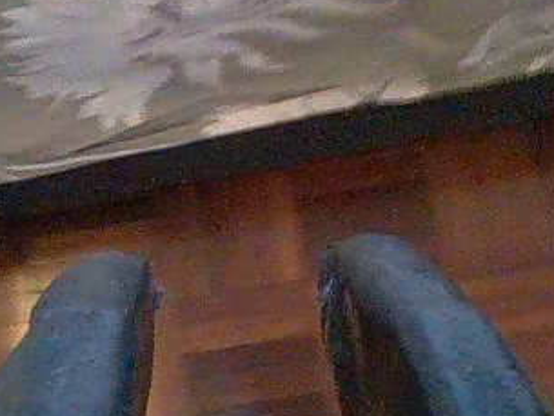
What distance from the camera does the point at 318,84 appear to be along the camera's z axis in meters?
0.484

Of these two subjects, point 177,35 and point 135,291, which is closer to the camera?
point 135,291

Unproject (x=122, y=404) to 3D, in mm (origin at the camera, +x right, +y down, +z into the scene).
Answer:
(-14, 17, 63)

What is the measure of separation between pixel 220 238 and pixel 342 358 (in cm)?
59.0

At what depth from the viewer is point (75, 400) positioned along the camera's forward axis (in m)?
0.061

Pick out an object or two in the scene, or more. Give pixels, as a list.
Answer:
- wood floor (516, 257)

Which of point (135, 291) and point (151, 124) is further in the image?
point (151, 124)

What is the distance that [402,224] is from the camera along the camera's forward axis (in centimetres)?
70.0

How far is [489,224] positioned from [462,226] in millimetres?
27

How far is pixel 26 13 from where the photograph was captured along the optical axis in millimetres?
346

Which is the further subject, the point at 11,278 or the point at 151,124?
the point at 11,278

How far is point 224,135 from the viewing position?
20.92 inches

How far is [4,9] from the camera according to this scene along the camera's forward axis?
0.340 metres

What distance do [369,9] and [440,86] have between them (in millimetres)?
143

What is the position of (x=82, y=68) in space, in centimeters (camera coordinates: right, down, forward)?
(-11.0, -7.8, 40.1)

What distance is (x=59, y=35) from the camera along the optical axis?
1.206 feet

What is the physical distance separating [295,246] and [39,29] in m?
0.373

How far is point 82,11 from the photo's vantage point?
0.353 meters
